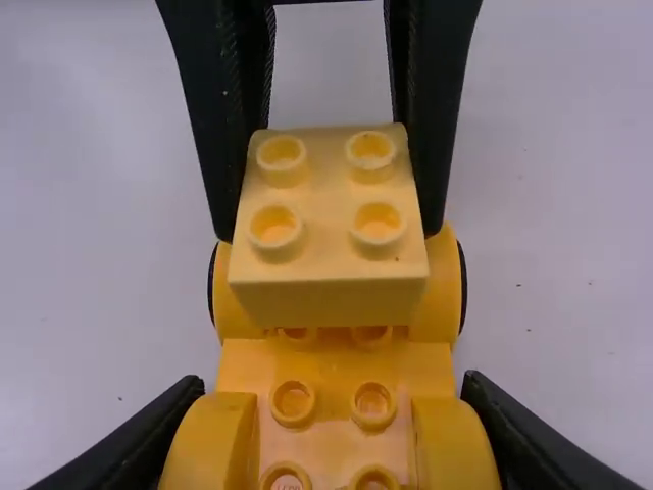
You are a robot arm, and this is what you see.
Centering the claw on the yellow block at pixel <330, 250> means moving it 0 centimeters left and 4 centimeters up.
